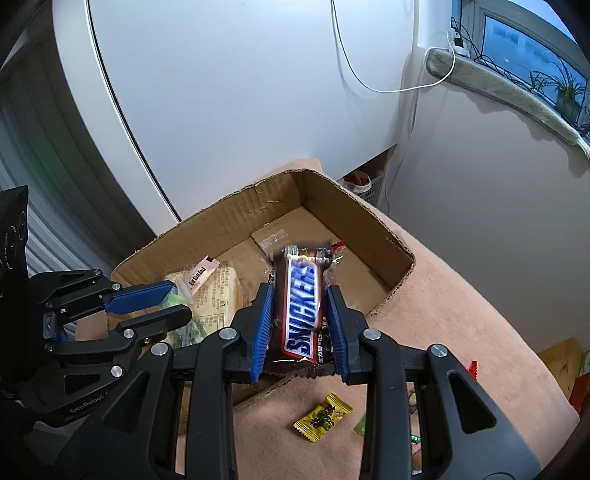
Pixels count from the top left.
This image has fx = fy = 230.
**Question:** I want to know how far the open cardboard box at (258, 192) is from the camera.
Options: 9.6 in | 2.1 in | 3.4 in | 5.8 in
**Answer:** 9.6 in

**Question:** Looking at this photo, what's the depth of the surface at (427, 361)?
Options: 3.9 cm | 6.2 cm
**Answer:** 6.2 cm

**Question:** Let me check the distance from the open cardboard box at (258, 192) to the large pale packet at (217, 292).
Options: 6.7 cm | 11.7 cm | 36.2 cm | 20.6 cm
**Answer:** 11.7 cm

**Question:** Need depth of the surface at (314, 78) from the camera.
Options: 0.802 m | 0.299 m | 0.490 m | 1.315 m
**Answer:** 0.299 m

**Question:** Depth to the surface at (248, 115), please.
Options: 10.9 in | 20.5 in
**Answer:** 10.9 in

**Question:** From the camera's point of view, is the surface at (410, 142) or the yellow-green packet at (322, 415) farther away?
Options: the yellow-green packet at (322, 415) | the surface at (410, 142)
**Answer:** the surface at (410, 142)

